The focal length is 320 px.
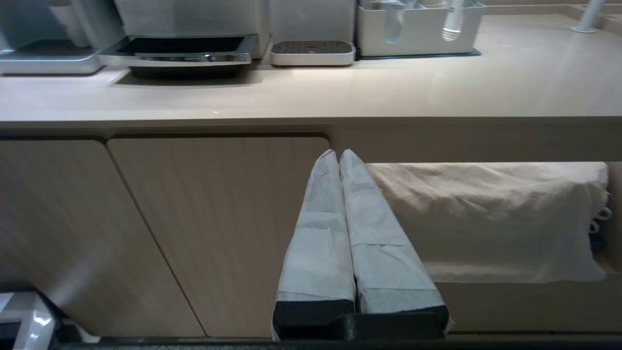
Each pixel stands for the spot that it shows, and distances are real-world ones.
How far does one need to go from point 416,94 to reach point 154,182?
540 millimetres

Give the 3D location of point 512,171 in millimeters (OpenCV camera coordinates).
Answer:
(568, -21, 883)

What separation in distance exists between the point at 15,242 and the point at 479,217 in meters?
1.202

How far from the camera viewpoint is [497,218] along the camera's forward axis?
0.846m

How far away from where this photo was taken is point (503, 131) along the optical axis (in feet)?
1.810

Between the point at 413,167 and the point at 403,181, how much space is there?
2.14 inches

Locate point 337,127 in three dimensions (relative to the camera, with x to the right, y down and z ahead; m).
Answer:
(0.047, -0.090, 0.554)

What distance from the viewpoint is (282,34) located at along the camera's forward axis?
0.749 meters

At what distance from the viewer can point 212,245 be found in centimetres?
76.3

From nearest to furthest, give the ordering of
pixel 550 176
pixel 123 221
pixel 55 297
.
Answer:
pixel 123 221 → pixel 550 176 → pixel 55 297

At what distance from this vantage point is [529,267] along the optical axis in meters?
0.867

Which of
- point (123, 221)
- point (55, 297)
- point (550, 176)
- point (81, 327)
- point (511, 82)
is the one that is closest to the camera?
point (511, 82)

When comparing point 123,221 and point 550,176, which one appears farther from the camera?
point 550,176

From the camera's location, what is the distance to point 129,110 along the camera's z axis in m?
0.569

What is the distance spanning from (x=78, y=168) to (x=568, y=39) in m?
1.233

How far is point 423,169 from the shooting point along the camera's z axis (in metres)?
0.889

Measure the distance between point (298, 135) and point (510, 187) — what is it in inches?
25.56

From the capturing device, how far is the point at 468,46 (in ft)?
2.459

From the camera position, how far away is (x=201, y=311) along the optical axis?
98.7 centimetres

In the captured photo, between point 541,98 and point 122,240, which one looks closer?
point 541,98

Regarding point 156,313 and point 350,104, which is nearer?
point 350,104

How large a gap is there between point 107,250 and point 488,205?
39.32 inches

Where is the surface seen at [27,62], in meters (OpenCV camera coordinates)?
(-0.614, -0.251, 0.682)
